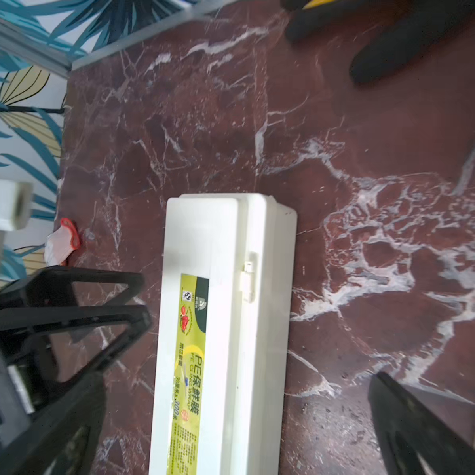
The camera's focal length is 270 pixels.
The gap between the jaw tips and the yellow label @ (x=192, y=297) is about 122 millimetres.
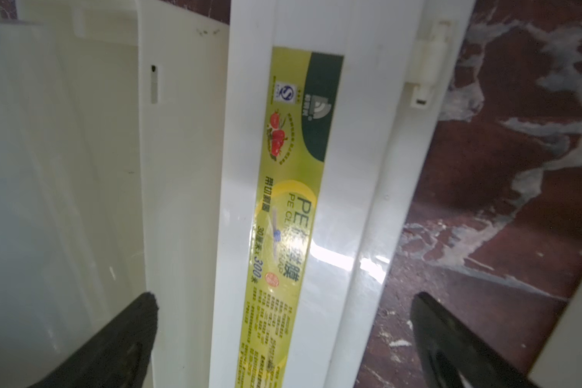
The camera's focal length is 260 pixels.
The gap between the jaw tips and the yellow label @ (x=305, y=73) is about 83 millimetres.
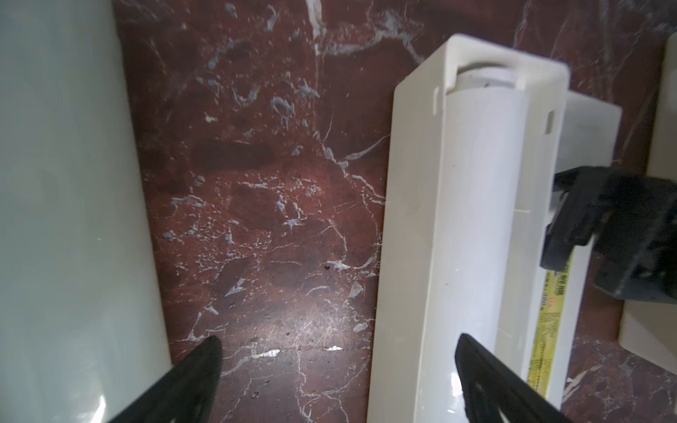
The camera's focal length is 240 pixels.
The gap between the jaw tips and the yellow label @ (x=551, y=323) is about 235 millimetres.
